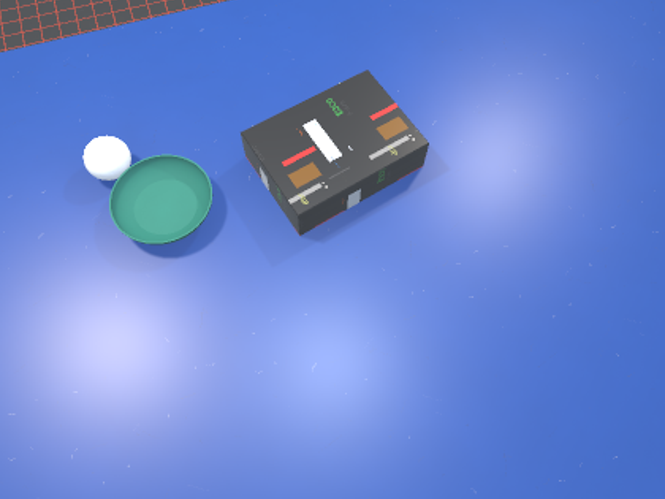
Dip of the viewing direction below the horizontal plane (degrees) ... 66
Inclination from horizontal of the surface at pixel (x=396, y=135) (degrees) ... 0
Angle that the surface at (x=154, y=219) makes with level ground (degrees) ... 0
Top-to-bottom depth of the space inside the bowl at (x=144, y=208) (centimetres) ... 2
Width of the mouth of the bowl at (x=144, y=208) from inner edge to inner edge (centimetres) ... 9
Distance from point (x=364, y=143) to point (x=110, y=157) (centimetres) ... 24
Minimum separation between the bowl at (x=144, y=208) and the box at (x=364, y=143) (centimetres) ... 5
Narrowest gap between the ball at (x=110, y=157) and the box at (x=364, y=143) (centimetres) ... 11
